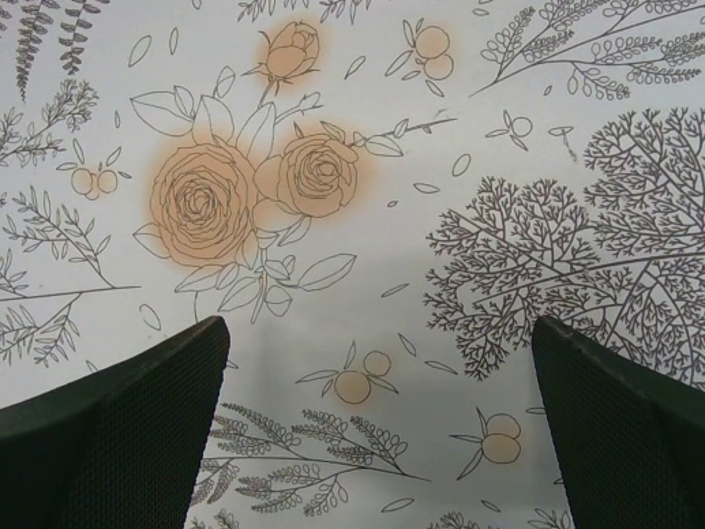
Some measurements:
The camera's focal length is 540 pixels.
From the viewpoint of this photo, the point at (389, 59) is 16.0 cm away.
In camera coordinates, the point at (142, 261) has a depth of 18.7 cm.
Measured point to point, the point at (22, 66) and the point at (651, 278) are 22.3 cm apart.
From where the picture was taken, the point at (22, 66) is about 19.9 cm away.
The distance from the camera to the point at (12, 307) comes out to 20.3 cm.
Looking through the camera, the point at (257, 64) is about 17.3 cm away.
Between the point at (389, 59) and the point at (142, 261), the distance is 10.6 cm.
